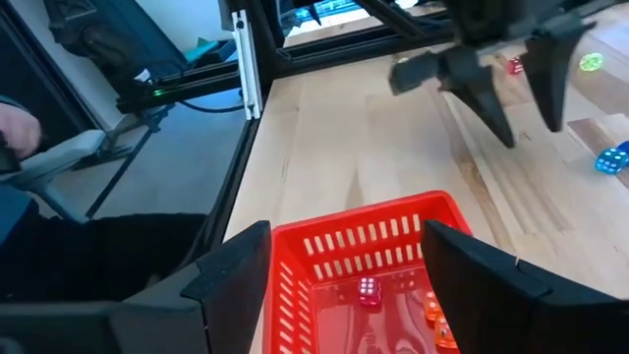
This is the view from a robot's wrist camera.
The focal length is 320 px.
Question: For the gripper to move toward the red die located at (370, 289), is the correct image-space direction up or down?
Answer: down

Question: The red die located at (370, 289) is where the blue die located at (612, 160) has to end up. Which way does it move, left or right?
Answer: left

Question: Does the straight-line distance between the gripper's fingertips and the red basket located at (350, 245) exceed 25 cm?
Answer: no

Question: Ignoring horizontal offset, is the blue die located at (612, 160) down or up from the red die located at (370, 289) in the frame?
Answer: up

